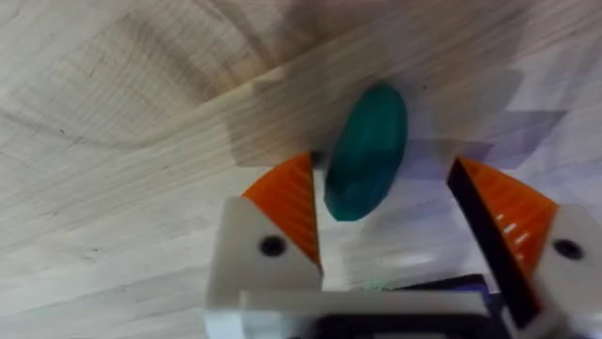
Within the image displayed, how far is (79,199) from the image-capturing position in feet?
0.699

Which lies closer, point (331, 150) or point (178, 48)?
point (178, 48)

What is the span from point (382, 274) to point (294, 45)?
0.204m

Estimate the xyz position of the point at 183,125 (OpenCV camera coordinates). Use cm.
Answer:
(-5.8, -2.4, 17.3)

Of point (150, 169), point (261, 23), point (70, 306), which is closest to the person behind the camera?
point (261, 23)

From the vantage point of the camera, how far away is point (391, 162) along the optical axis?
157mm

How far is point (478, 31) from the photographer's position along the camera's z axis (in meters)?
0.138

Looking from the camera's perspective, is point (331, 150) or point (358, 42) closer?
point (358, 42)

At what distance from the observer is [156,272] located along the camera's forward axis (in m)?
0.274

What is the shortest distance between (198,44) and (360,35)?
0.067 m

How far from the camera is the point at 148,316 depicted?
334 millimetres

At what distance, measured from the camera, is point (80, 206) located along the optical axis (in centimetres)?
21.8

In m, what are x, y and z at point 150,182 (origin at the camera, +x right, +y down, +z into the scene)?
(-0.087, 0.005, 0.202)

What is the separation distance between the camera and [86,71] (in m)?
0.152

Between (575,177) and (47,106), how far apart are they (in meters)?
0.285

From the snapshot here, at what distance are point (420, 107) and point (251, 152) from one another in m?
0.089

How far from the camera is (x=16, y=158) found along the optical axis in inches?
7.43

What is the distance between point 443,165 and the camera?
0.626 ft

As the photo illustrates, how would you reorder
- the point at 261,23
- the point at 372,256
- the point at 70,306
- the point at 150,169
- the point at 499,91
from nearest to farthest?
the point at 261,23 < the point at 499,91 < the point at 150,169 < the point at 372,256 < the point at 70,306

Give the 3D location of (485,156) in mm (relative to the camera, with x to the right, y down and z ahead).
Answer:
(102, -9, 186)

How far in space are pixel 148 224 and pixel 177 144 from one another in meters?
0.079

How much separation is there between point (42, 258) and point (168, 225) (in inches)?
4.54

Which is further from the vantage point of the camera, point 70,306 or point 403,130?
point 70,306
